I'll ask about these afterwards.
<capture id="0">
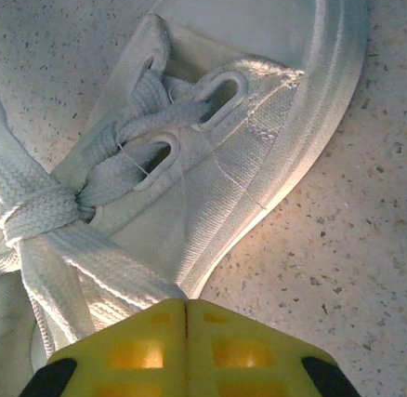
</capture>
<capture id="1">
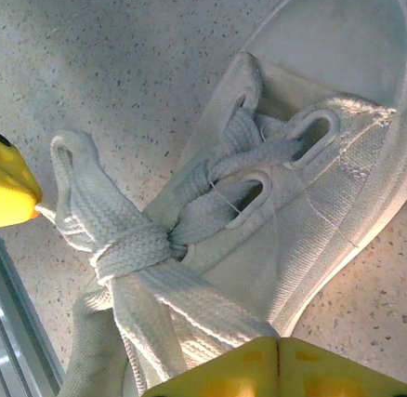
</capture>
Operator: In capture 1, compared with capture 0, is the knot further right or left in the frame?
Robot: Right.
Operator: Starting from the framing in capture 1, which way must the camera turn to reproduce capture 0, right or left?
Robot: Right.
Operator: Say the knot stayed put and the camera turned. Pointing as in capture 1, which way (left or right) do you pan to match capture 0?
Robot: Right.
